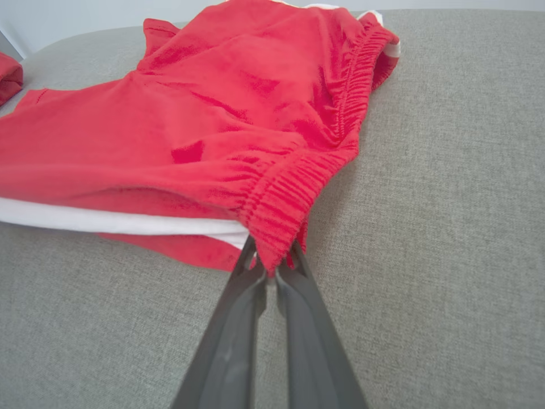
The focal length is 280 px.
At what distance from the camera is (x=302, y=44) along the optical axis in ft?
0.684

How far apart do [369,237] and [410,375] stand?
0.059 meters

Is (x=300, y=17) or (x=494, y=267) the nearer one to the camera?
(x=494, y=267)

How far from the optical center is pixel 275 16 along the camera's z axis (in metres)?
0.243

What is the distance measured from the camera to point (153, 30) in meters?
0.285

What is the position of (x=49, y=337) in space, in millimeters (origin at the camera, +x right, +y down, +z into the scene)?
(-125, 74, 154)

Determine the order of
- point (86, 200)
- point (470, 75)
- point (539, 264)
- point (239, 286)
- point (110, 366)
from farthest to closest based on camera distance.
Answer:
point (470, 75) → point (86, 200) → point (110, 366) → point (539, 264) → point (239, 286)

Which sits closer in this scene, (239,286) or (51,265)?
(239,286)

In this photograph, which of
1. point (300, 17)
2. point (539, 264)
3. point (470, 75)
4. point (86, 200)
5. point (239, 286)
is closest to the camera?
point (239, 286)

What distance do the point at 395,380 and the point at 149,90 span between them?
24.4cm

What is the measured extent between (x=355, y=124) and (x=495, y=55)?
5.73 inches

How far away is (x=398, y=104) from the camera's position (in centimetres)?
18.1

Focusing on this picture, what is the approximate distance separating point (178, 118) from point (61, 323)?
0.462 feet

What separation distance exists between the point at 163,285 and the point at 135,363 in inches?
1.48

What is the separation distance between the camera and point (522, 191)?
132 millimetres

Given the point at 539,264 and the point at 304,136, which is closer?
the point at 539,264

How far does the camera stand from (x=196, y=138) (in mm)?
169

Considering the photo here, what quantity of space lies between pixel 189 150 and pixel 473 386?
0.173 m

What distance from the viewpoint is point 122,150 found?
190 mm

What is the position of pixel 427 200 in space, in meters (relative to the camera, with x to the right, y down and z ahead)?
(0.079, -0.002, 0.139)

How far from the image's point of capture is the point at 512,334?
0.342 ft

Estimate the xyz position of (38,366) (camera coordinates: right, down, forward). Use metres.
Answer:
(-0.126, 0.088, 0.147)

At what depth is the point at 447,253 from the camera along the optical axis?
124 millimetres
